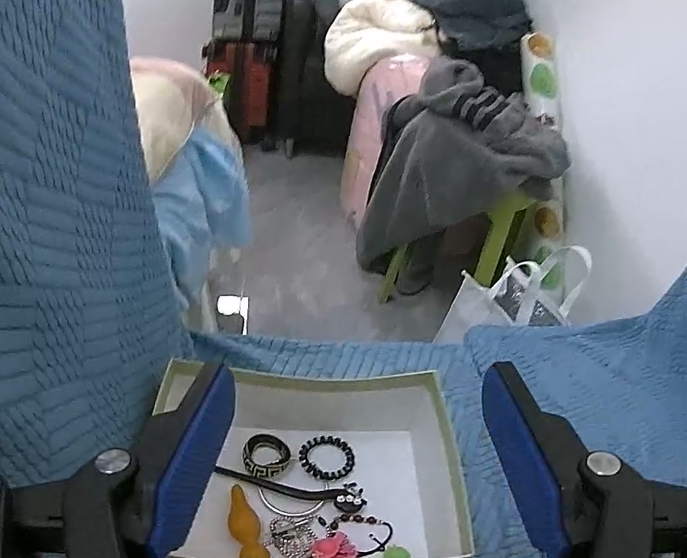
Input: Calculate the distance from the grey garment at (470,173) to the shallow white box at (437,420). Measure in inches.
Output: 24.4
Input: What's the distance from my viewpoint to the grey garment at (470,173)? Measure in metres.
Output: 0.898
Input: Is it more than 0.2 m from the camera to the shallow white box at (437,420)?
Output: yep
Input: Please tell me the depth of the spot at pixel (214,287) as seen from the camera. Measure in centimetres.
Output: 122.4
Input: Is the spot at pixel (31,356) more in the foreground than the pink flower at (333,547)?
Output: yep
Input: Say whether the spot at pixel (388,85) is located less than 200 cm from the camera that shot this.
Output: yep
